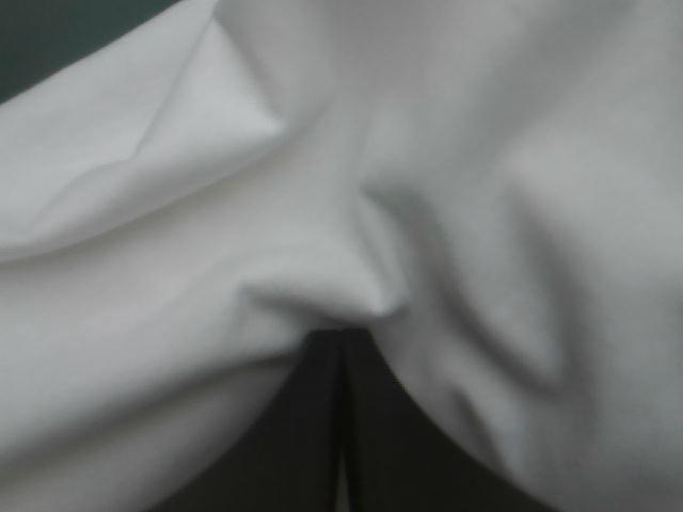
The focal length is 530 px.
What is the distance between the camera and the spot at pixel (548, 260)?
11.8 centimeters
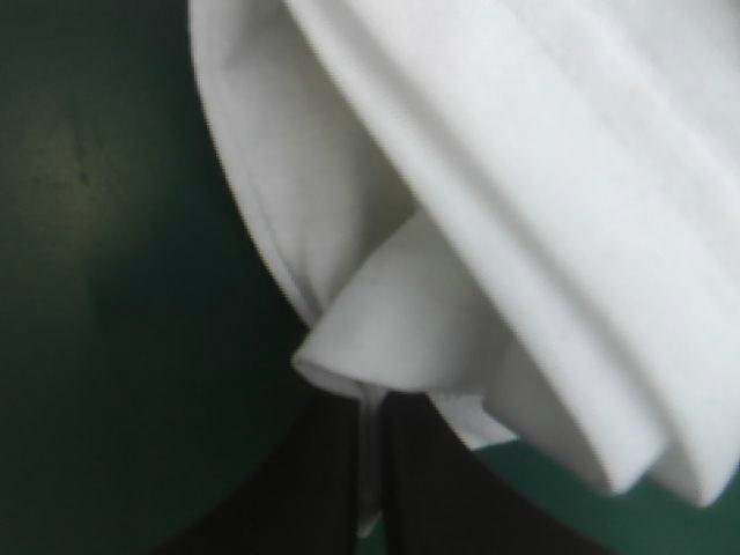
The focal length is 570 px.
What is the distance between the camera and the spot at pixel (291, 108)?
10.1 centimeters
